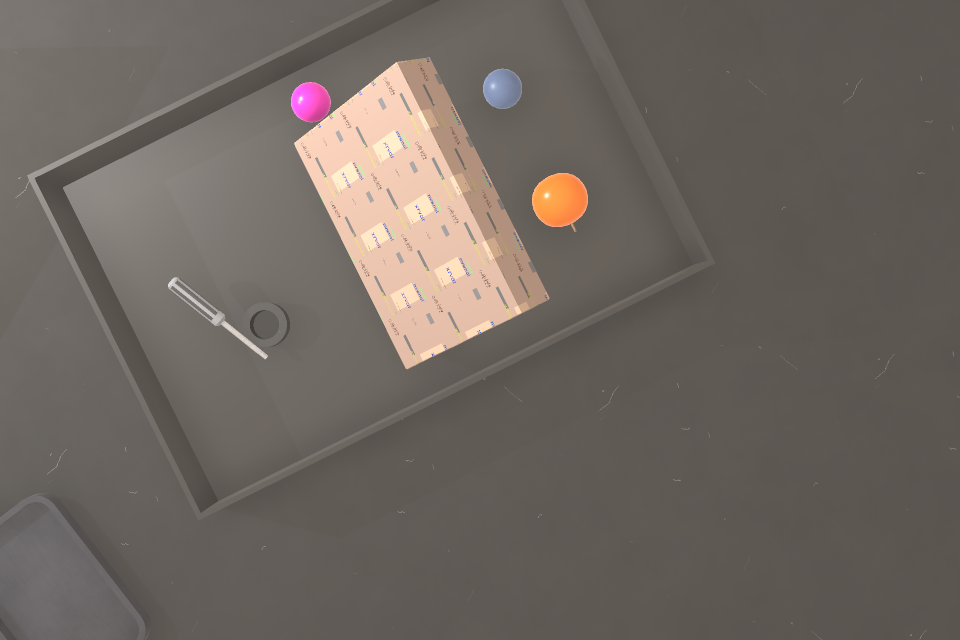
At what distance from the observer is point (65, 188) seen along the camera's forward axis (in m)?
1.134

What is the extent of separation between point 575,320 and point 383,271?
0.730ft

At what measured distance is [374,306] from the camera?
1134mm

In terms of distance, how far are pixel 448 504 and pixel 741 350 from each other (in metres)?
0.368

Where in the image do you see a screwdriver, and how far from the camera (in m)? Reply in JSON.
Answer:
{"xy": [207, 310], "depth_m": 1.095}

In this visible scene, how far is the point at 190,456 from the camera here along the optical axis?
1.115 meters

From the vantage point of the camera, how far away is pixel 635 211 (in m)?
1.136

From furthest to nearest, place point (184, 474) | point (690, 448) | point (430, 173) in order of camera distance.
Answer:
point (690, 448) → point (184, 474) → point (430, 173)

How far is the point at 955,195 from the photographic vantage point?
114.0cm

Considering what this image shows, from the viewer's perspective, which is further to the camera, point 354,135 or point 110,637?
point 110,637

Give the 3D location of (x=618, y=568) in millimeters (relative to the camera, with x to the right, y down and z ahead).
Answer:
(154, 276, 1137)

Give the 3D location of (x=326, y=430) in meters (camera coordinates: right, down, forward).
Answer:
(-0.170, 0.123, 1.134)

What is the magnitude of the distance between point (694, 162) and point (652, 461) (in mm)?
336

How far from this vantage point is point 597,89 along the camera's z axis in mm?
1136

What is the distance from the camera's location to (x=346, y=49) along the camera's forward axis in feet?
3.725

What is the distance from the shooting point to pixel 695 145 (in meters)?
1.139

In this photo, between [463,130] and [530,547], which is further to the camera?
[530,547]

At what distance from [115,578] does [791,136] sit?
89.4 centimetres
